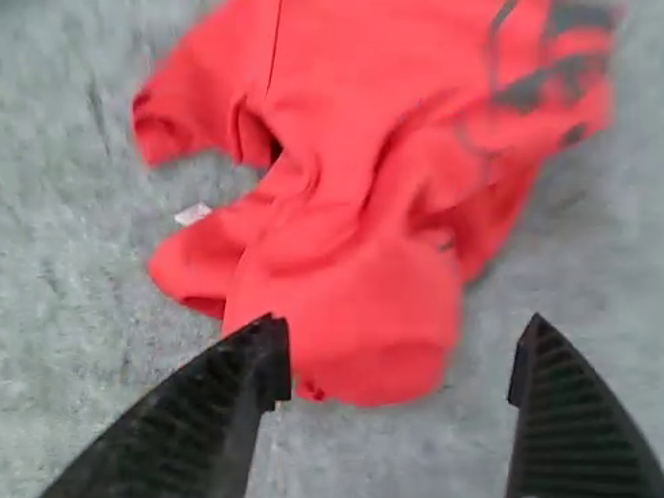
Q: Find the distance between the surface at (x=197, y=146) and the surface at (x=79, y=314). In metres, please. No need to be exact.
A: 0.09 m
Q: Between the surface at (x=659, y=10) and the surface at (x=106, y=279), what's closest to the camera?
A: The surface at (x=106, y=279)
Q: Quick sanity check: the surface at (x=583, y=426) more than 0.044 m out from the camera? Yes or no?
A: Yes
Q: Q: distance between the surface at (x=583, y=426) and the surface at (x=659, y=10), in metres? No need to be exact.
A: 0.28 m
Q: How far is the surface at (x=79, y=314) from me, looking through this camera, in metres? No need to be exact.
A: 0.26 m
